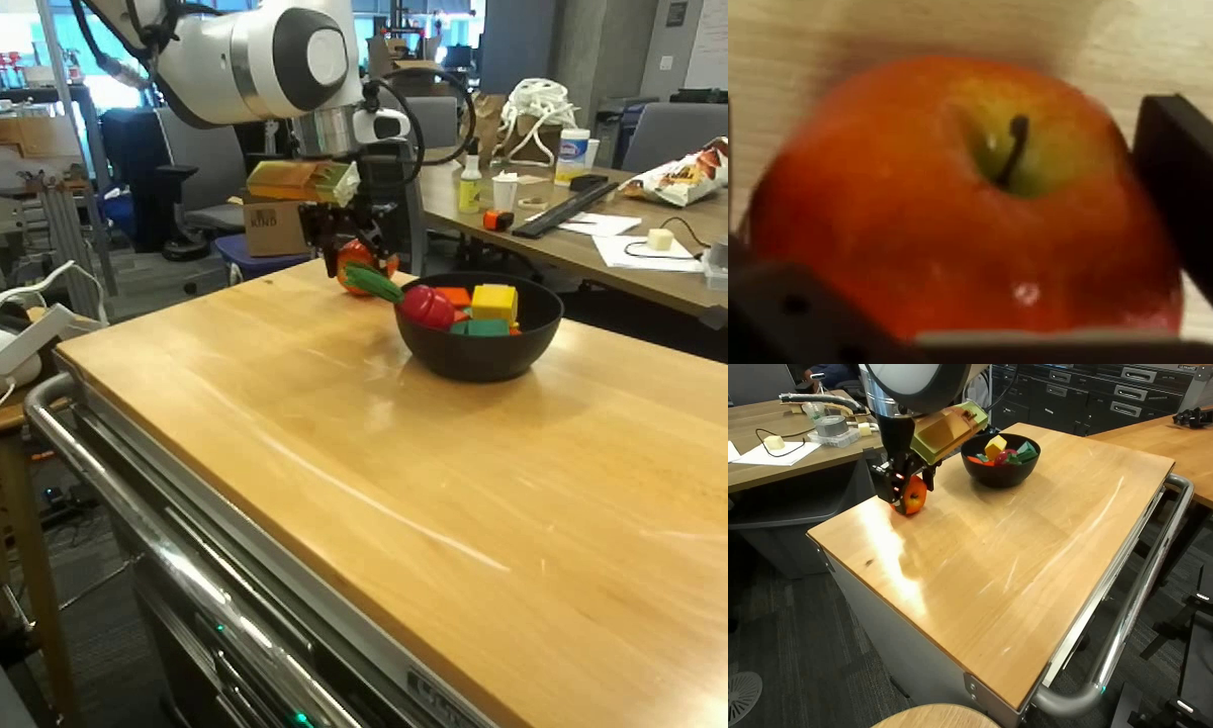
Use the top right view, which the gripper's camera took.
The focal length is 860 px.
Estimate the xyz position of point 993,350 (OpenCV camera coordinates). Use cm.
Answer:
(0.2, 1.8, 9.7)

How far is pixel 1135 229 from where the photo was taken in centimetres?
14.8

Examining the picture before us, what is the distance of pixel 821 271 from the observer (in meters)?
0.133

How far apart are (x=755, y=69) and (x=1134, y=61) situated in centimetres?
8.0

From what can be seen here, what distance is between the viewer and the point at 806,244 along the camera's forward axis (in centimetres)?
13.5

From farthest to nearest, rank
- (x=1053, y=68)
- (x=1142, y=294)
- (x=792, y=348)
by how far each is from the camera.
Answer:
(x=1053, y=68)
(x=1142, y=294)
(x=792, y=348)

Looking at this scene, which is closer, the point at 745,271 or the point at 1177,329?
the point at 745,271

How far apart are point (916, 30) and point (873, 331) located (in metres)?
0.101

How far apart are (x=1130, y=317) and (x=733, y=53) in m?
0.094

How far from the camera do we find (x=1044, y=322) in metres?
0.134

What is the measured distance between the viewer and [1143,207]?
0.504ft

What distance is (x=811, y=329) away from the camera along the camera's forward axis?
0.285 ft

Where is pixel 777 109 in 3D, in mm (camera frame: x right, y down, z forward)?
(-42, -16, 185)

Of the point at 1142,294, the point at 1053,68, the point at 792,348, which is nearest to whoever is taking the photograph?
the point at 792,348

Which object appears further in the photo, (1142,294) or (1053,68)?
(1053,68)

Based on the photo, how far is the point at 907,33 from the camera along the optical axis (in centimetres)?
17.8

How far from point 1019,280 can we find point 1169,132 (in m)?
0.046

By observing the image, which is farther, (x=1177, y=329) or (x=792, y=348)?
(x=1177, y=329)

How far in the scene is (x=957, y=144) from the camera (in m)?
0.147

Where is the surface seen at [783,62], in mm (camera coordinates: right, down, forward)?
(-39, -25, 177)

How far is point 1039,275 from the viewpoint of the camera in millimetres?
135

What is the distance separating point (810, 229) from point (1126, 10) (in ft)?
0.280
